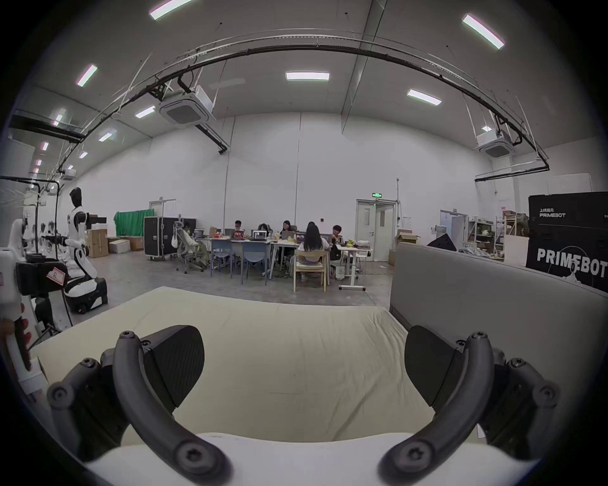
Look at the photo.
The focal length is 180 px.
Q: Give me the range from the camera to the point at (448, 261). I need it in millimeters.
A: Around 634 mm
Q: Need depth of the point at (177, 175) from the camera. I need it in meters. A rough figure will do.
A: Around 6.03 m
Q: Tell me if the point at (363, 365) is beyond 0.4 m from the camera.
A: Yes
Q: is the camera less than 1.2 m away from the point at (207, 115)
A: No
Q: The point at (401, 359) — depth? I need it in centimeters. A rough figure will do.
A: Around 65 cm
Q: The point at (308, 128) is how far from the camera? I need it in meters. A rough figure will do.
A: Around 5.79 m
